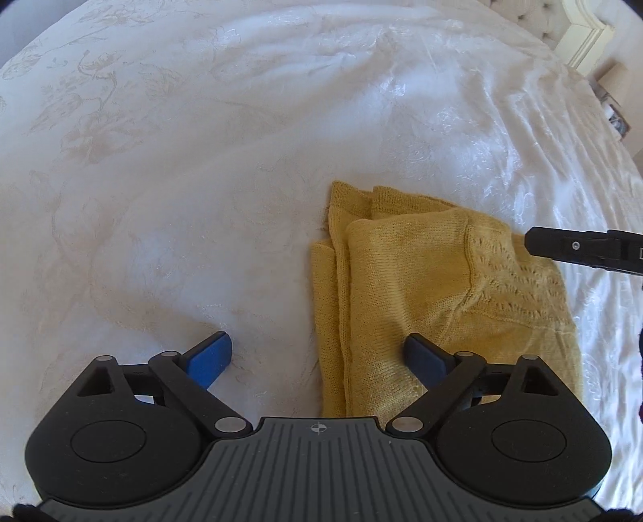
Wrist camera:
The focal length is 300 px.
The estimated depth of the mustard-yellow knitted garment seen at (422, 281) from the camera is 16.8 cm.
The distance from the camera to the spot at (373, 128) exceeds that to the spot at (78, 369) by 10.9 cm.
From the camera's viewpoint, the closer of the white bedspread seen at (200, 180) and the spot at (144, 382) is the spot at (144, 382).
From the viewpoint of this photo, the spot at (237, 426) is 6.1 cm away.
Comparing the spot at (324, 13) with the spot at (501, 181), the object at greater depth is the spot at (324, 13).
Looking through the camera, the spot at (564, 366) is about 17.4 cm away.
